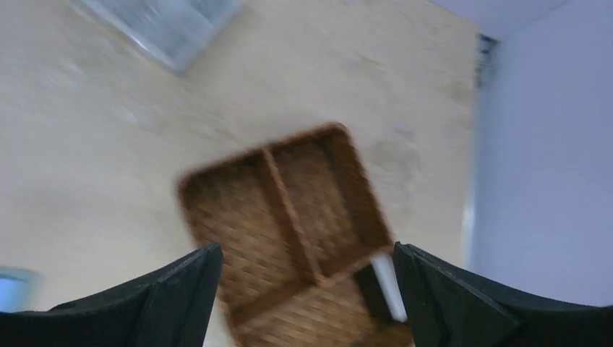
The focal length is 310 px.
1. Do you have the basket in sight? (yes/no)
yes
